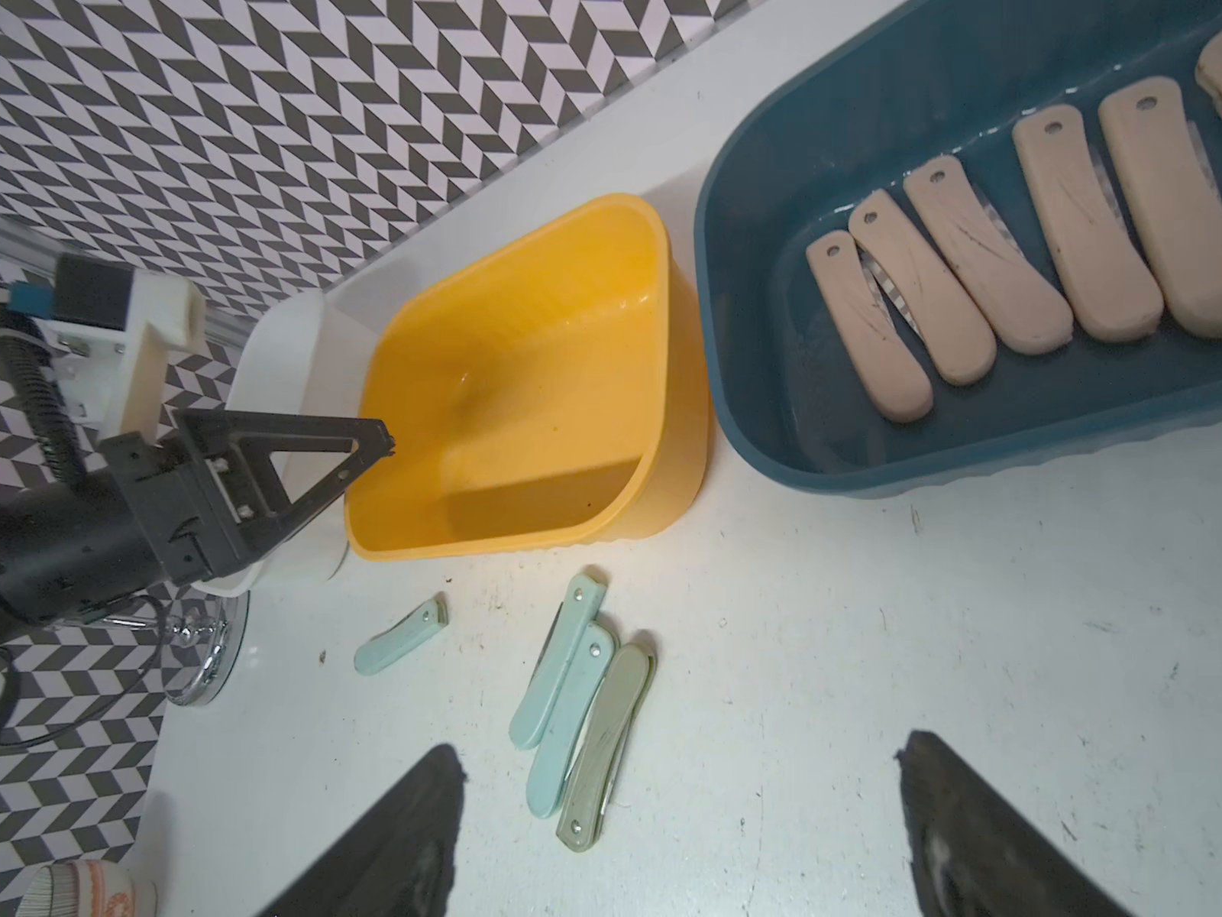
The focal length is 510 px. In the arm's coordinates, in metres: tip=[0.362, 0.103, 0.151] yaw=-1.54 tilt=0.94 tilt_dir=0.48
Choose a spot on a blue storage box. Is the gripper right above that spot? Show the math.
Blue storage box: at (929, 87)
Going straight down, the gripper lands at: (822, 715)
Offset right in the picture ≈ 0.080 m
Offset up in the picture ≈ 0.233 m
Picture right, in the arm's axes = (cos(yaw), sin(yaw)) = (cos(-1.54), sin(-1.54)) = (0.031, -1.000)
Picture up, in the arm's axes = (-sin(yaw), cos(yaw)) = (1.000, 0.031)
Move = offset right · picture right + offset up · picture up = 0.080 · (0.031, -1.000) + 0.233 · (1.000, 0.031) = (0.235, -0.073) m
Target = tip + move = (0.362, 0.103) + (0.235, -0.073) = (0.597, 0.030) m
Distance to move = √(0.235² + (-0.073)²) = 0.246 m
Lined up (within 0.02 m)? 0.246 ≥ 0.02, so no
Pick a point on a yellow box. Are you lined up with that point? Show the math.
Yellow box: at (538, 380)
Going straight down, the gripper lands at: (822, 715)
Offset right in the picture ≈ -0.169 m
Offset up in the picture ≈ 0.194 m
Picture right, in the arm's axes = (cos(yaw), sin(yaw)) = (cos(-1.54), sin(-1.54)) = (0.031, -1.000)
Picture up, in the arm's axes = (-sin(yaw), cos(yaw)) = (1.000, 0.031)
Move = offset right · picture right + offset up · picture up = -0.169 · (0.031, -1.000) + 0.194 · (1.000, 0.031) = (0.189, 0.175) m
Target = tip + move = (0.362, 0.103) + (0.189, 0.175) = (0.551, 0.278) m
Distance to move = √(0.189² + 0.175²) = 0.258 m
Lined up (within 0.02 m)? 0.258 ≥ 0.02, so no
